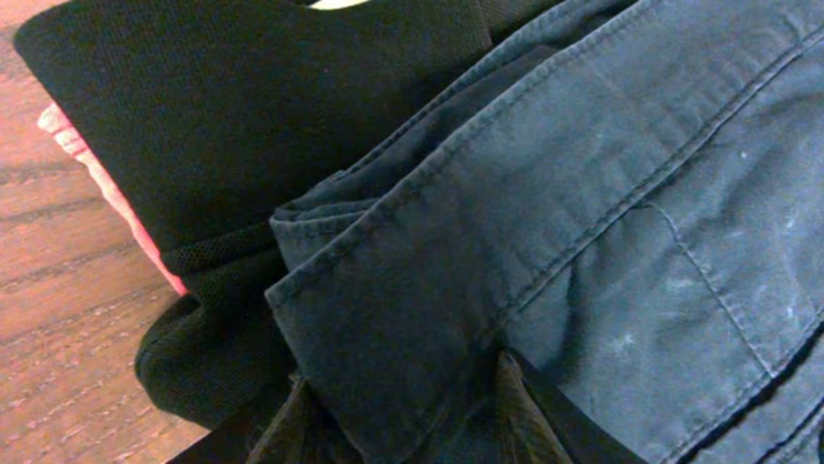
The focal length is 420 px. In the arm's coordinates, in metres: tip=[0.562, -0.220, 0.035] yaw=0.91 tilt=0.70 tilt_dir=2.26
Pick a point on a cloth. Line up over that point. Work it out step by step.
Cloth: pixel (580, 230)
Where the gripper would land: (407, 383)
Offset right in the image ≈ 0.039 m
Offset up in the image ≈ 0.036 m
Image right, in the arm's axes = (cos(yaw), sin(yaw)) = (cos(0.91), sin(0.91)) = (0.614, 0.790)
Image up, in the arm's axes = (-sin(yaw), cos(yaw)) = (-0.790, 0.614)
Move = offset right × image right + offset up × image up = 0.039 × (0.614, 0.790) + 0.036 × (-0.790, 0.614) = (-0.004, 0.053) m
New position = tip + move = (0.562, -0.220) + (-0.004, 0.053) = (0.558, -0.167) m
Length of the move = √((-0.004)² + 0.053²) = 0.053 m
Lined up before the move (within 0.02 m)? 0.053 ≥ 0.02, so no
